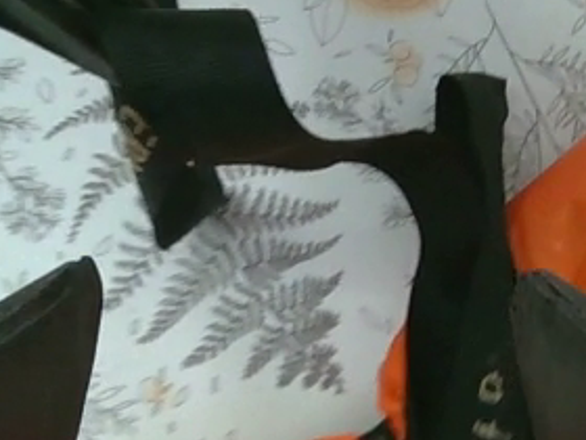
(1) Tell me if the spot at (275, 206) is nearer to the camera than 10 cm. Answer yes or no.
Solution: No
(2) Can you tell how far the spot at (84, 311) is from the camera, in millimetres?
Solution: Estimated at 142 mm.
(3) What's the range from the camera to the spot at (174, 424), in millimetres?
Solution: Around 276 mm.
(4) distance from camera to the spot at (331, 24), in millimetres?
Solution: Depth: 314 mm.
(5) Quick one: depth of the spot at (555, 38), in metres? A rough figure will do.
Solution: Estimated at 0.30 m.
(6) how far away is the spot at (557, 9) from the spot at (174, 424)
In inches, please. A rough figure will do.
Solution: ~8 in
